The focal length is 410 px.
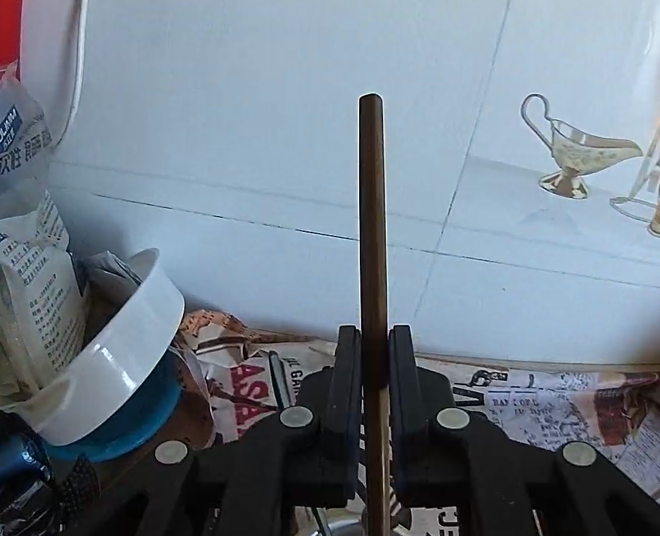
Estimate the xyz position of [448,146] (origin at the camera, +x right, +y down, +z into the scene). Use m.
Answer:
(0.091, -0.094, 0.297)

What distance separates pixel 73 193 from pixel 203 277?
16.3 centimetres

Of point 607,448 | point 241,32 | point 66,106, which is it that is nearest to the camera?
point 241,32

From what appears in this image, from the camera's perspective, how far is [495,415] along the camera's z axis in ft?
1.36

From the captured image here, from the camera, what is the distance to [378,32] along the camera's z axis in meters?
0.25

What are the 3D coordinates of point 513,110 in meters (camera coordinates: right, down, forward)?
(0.140, -0.121, 0.273)

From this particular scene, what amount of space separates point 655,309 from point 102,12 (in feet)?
2.13

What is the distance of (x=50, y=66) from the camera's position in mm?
270

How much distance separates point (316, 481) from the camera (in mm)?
70

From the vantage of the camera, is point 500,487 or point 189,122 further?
point 189,122

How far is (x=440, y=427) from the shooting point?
0.08 metres

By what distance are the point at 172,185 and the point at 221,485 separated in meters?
0.31

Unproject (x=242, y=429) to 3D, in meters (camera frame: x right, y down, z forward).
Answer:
(-0.088, 0.158, 0.370)

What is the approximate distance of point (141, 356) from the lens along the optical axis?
24.8 cm

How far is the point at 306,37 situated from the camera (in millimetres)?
258

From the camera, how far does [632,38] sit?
0.22m

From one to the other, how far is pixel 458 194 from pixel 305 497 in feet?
0.96

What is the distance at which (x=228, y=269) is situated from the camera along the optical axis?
382 mm

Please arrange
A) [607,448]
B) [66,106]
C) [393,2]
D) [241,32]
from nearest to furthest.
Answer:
1. [393,2]
2. [241,32]
3. [66,106]
4. [607,448]

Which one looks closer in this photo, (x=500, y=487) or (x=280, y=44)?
(x=500, y=487)

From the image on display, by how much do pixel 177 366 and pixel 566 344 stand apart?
41.1cm

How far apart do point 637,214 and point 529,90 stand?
0.18 metres

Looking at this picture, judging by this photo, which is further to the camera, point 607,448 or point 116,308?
point 607,448
